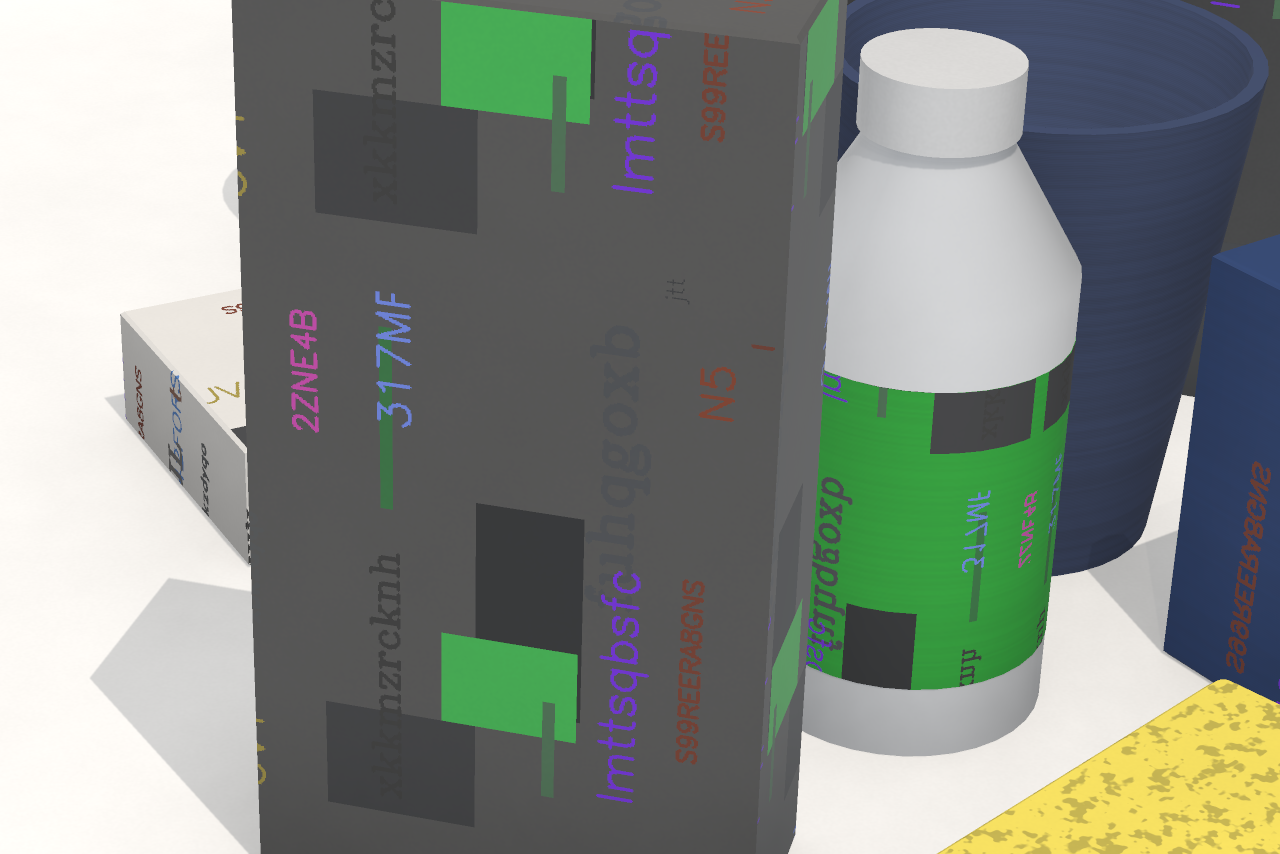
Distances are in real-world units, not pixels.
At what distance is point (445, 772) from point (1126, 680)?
0.154m

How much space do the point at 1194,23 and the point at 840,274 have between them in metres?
0.138

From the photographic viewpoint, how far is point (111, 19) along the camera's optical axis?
3.054 ft

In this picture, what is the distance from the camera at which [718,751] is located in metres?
0.522

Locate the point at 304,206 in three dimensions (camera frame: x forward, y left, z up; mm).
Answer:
(496, 53, 35)

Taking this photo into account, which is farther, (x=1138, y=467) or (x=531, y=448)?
(x=1138, y=467)

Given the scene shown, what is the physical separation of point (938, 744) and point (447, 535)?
0.126 m

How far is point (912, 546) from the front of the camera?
0.575 meters

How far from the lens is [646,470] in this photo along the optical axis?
502mm

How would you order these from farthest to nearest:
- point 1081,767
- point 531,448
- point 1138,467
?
point 1138,467 → point 1081,767 → point 531,448

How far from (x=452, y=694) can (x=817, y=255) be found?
0.323ft

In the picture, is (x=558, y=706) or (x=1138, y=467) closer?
(x=558, y=706)

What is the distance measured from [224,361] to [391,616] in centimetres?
16.0

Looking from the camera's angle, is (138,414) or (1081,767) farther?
(138,414)

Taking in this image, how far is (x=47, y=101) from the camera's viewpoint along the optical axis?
87.3 cm

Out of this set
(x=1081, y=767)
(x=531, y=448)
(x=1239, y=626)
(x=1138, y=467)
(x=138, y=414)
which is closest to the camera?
(x=531, y=448)

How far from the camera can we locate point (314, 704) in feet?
1.770

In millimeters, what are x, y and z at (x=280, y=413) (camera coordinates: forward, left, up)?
(515, 59, 2)

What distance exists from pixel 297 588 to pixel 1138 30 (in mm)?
242

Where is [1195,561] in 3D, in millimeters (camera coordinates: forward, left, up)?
(616, -109, -26)

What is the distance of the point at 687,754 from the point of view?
20.64 inches

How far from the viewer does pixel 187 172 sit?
83.2 cm

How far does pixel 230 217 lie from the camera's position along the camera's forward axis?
2.648 feet
